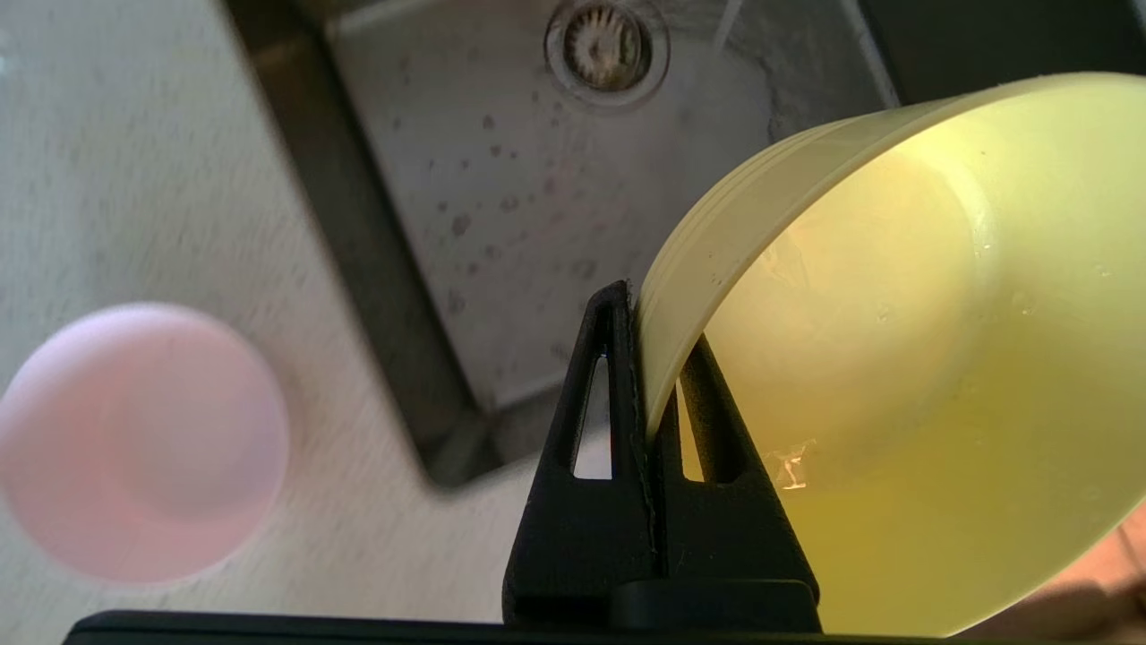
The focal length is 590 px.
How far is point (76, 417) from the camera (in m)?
0.272
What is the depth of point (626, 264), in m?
0.529
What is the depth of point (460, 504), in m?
0.304
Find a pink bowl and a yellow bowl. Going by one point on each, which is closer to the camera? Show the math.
Pink bowl: at (134, 443), depth ≈ 28.4 cm
Yellow bowl: at (894, 375), depth ≈ 18.0 cm
Comparison: 18.0 < 28.4
Closer: yellow bowl
